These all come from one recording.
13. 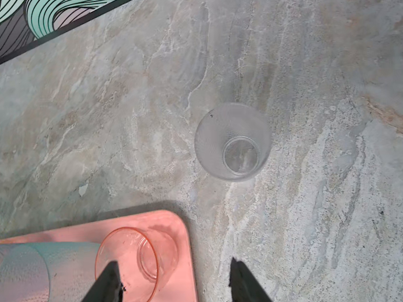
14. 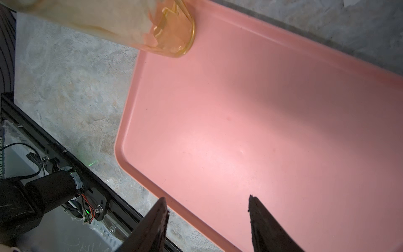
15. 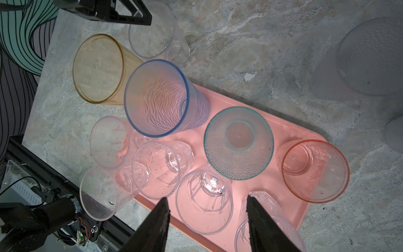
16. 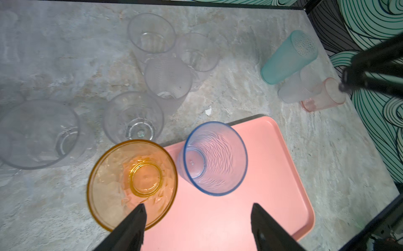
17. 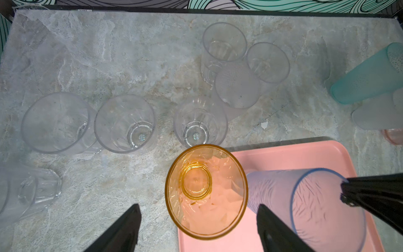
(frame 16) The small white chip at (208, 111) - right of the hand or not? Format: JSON {"answer": true}
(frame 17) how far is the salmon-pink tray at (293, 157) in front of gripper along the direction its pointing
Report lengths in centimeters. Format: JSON {"answer_cm": 18.5}
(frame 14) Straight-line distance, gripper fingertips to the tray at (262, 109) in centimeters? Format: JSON {"answer_cm": 12.5}
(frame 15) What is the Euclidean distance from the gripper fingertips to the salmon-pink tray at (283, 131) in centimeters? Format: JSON {"answer_cm": 21.6}
